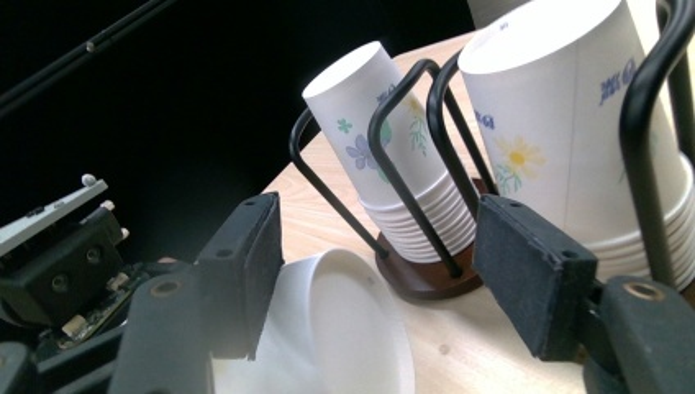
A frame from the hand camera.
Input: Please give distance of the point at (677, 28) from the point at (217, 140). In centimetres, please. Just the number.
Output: 115.8
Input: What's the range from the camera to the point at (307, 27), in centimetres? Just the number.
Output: 116.7
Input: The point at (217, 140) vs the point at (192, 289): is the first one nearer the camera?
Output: No
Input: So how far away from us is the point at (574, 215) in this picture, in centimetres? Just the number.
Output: 13.5
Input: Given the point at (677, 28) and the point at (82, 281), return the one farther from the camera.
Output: point at (82, 281)
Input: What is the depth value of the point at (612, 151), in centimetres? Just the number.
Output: 11.7
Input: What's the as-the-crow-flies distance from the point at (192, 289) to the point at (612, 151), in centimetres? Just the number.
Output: 13.1
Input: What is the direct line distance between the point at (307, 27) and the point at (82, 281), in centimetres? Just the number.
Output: 116.6
